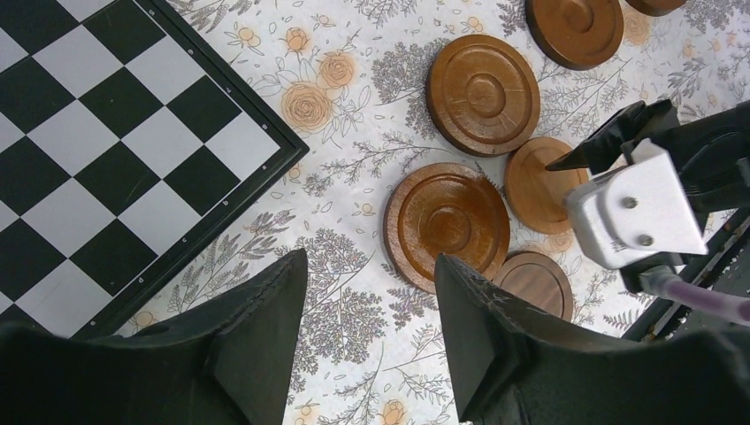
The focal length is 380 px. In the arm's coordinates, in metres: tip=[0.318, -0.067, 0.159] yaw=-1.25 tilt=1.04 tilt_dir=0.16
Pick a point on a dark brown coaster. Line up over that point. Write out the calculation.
Dark brown coaster: pixel (483, 88)
Going straight down, the gripper lands at: (324, 267)
Gap right in the picture ≈ 0.137 m
Gap up in the picture ≈ 0.159 m
Picture right, in the arm's axes = (cos(yaw), sin(yaw)) = (cos(-1.25), sin(-1.25)) = (0.315, -0.949)
Picture up, in the arm's axes = (-sin(yaw), cos(yaw)) = (0.949, 0.315)
Move = gap right × picture right + gap up × picture up = 0.137 × (0.315, -0.949) + 0.159 × (0.949, 0.315) = (0.194, -0.080) m
New position = tip + move = (0.318, -0.067) + (0.194, -0.080) = (0.512, -0.147) m
Length of the move = √(0.194² + (-0.080)²) = 0.210 m
Lined up to begin with (within 0.02 m)? 0.210 ≥ 0.02, so no
